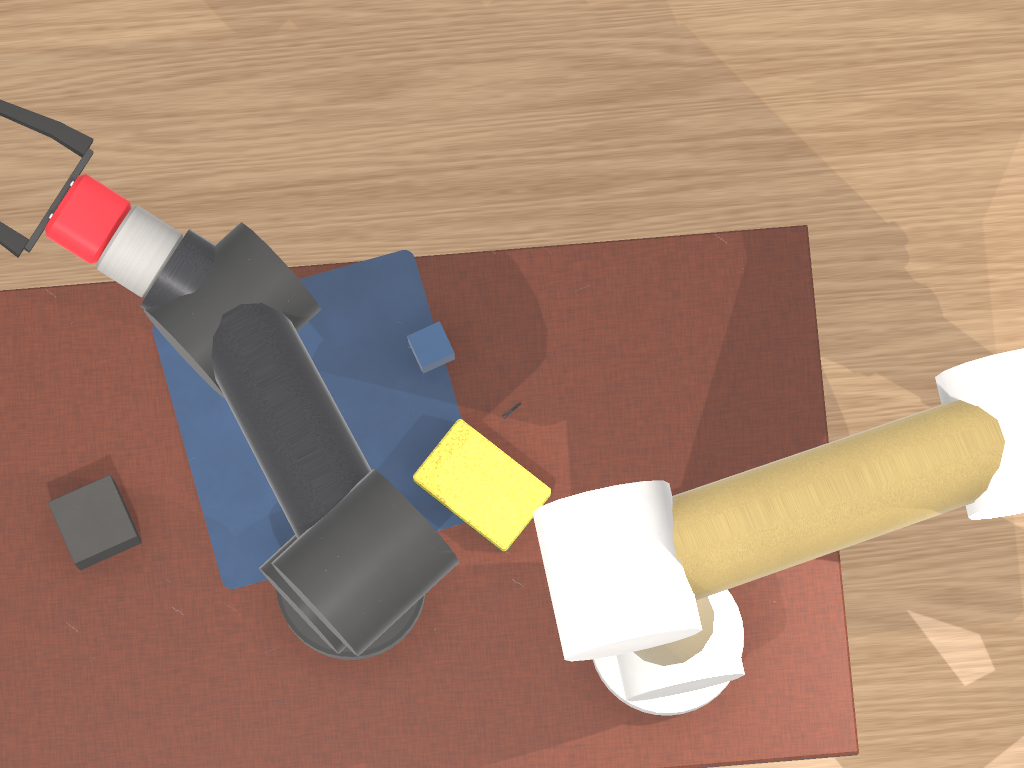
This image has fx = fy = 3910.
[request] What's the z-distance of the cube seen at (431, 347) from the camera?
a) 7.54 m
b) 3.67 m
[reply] b)
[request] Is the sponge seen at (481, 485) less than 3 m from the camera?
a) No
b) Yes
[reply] a)
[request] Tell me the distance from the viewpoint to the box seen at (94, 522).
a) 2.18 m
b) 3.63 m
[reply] b)
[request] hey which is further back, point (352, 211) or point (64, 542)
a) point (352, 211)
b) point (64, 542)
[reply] a)
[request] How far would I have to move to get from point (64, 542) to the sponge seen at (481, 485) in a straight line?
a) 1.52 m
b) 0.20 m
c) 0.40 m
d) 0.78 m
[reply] c)
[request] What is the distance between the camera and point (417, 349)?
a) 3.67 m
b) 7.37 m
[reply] a)
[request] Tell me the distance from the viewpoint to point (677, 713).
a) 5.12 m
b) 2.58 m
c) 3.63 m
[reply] c)
